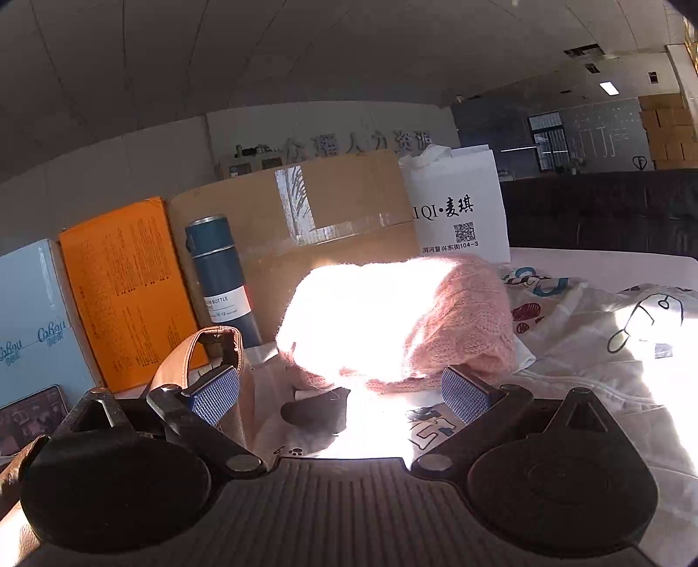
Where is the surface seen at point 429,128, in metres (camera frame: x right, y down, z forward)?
(1.567, -2.820, 4.996)

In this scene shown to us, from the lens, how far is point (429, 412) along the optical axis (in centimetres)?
25.1

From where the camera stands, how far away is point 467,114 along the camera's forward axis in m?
5.036

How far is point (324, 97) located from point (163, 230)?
14.090 feet

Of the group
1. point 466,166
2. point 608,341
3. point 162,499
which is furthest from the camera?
point 466,166

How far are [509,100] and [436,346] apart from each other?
619.1cm

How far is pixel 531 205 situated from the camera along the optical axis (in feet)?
4.948

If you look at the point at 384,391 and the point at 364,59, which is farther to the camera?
the point at 364,59

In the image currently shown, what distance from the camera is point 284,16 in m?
1.868

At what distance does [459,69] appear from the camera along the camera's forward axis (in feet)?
11.239

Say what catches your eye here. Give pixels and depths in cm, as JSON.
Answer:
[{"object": "cardboard box", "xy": [314, 214], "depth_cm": 53.3}, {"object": "printed white cloth", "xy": [588, 331], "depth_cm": 24.9}, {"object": "white bag", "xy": [458, 209], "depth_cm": 64.6}, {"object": "pink knitted sweater", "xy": [436, 314], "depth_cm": 25.7}, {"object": "garment", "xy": [378, 323], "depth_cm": 26.4}]

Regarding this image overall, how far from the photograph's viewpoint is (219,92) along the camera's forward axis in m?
2.956

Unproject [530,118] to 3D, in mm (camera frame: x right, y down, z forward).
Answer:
(3460, -3124, 4554)

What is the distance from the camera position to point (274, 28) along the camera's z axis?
79.32 inches

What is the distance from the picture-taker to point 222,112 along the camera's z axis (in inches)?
136.00

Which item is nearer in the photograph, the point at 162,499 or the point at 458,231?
the point at 162,499

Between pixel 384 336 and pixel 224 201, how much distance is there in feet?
1.200

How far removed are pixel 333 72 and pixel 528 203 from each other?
2.866 metres
